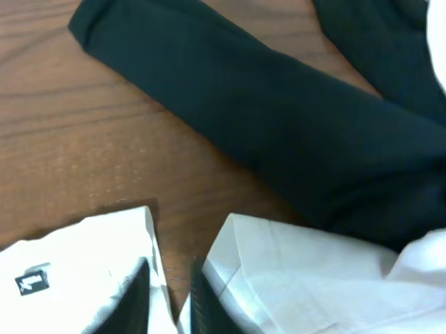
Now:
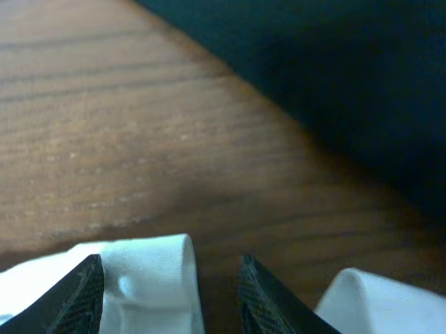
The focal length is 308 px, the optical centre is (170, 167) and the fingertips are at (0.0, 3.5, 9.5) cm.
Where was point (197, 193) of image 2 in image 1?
[152, 183]
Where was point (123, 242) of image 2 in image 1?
[111, 214]
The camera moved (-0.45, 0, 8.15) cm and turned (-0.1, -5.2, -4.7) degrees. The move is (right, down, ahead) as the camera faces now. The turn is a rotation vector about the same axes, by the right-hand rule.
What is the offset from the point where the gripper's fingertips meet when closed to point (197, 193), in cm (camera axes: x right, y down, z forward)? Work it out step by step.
Same point in image 1: (152, 183)
Lens distortion: small
Corrected for the turn = (152, 183) rotated by (0.1, 5.2, 4.7) degrees = (179, 182)
Parallax in x = 179 − 197 = -18 px
Pixels from centre = 179 − 170 = 9 px
Depth = (focal length × move right − pixels from centre × move ahead) / parallax = (308 × (-0.45) − 9 × 8.15) / (-18) = (-138.6 − 73.35) / (-18) = -211.95 / (-18) = 11.8 cm
Right of the camera = (x − centre x) × depth / focal length = (197 − 170) × 11.8 / 308 = 1.0 cm
Down from the camera = (y − centre y) × depth / focal length = (193 − 167) × 11.8 / 308 = 1.0 cm
Offset = (right, down, depth) − fingertips = (1.0, 1.0, 11.8) − (0.0, 3.5, 9.5) = (1.0, -2.5, 2.3) cm
Between the fingers? no
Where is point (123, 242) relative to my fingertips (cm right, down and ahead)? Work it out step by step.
Same point in image 1: (111, 214)
Lens distortion: small
Corrected for the turn = (111, 214) rotated by (0.1, 5.2, 4.7) degrees = (136, 209)
Parallax in y = 209 − 242 = -33 px
Pixels from centre = 209 − 167 = 42 px
Depth = (focal length × move down − pixels from centre × move ahead) / parallax = (308 × 0 − 42 × 8.15) / (-33) = (0 − 342.3) / (-33) = -342.3 / (-33) = 10.4 cm
Right of the camera = (x − centre x) × depth / focal length = (123 − 170) × 10.4 / 308 = -1.6 cm
Down from the camera = (y − centre y) × depth / focal length = (242 − 167) × 10.4 / 308 = 2.5 cm
Offset = (right, down, depth) − fingertips = (-1.6, 2.5, 10.4) − (0.0, 3.5, 9.5) = (-1.6, -1.0, 0.9) cm
Between the fingers? maybe
